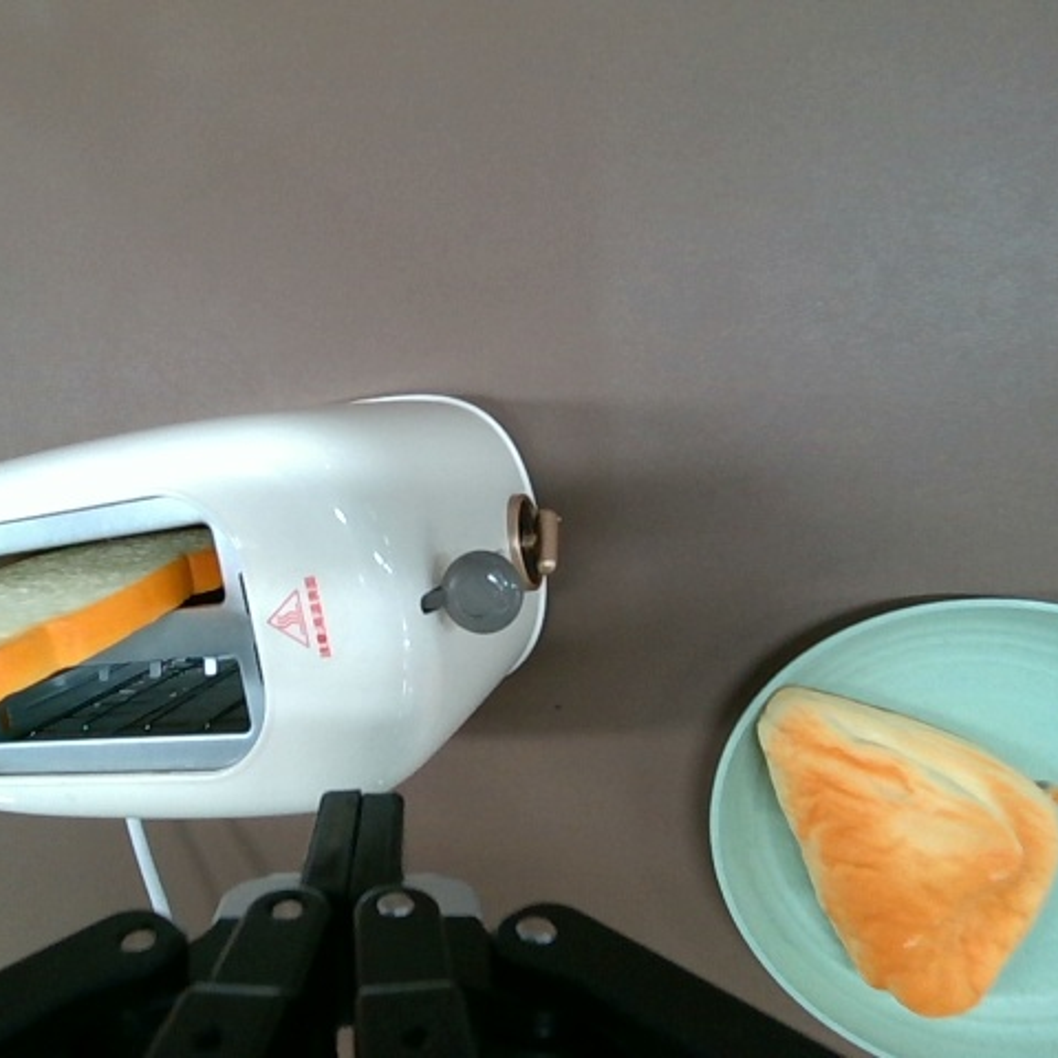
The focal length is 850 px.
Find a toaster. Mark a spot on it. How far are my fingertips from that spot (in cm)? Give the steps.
Where the fingertips would meet: pixel (370, 823), depth ≈ 15.5 cm
Toaster: pixel (382, 534), depth ≈ 24.7 cm
Forward = object depth − fingertip depth = 24.7 − 15.5 = 9.2 cm
Right of the fingertips ≈ -0.2 cm
Down from the fingertips ≈ -5.2 cm
Total distance = √(forward² + right² + down²) = √(9.2² + (-0.2)² + (-5.2)²) = 10.6 cm
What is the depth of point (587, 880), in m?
0.399
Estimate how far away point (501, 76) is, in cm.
36.0
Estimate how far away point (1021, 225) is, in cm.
30.3
